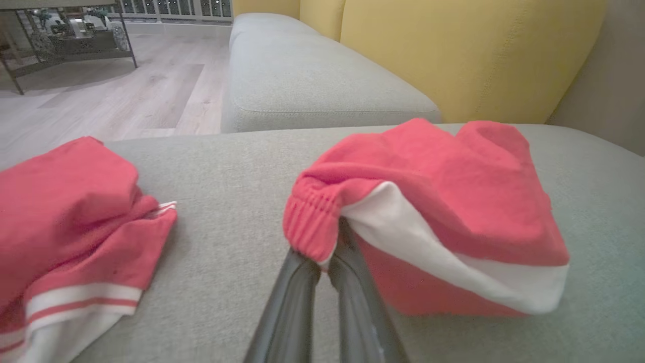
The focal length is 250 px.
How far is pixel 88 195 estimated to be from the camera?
143 mm

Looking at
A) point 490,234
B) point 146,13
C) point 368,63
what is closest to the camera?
point 490,234

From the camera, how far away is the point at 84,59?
163.2cm

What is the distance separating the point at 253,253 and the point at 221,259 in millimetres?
23

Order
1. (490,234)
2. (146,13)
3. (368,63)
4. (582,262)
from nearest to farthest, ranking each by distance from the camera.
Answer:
1. (490,234)
2. (582,262)
3. (368,63)
4. (146,13)

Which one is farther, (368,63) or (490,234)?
(368,63)

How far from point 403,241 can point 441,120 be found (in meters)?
0.678

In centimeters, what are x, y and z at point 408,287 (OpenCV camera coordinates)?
(4.3, 5.6, 12.1)

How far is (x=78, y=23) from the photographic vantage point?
1742 mm

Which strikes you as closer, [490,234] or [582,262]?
[490,234]

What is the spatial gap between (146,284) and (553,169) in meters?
0.474

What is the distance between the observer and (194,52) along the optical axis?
210.3 cm

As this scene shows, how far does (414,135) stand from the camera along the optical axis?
0.151 m

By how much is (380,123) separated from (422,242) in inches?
20.94

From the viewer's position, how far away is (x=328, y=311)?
15.7 cm

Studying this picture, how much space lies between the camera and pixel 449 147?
13.7 centimetres

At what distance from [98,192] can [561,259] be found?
0.880 ft

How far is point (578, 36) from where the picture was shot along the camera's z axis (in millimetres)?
519

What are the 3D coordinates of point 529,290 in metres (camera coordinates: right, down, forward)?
(0.108, 0.061, 0.124)

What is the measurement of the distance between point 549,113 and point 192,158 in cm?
85.3

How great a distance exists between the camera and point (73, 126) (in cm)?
100.6

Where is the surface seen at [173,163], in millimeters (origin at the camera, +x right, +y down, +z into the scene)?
(-168, -12, 280)

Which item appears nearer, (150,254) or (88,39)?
(150,254)
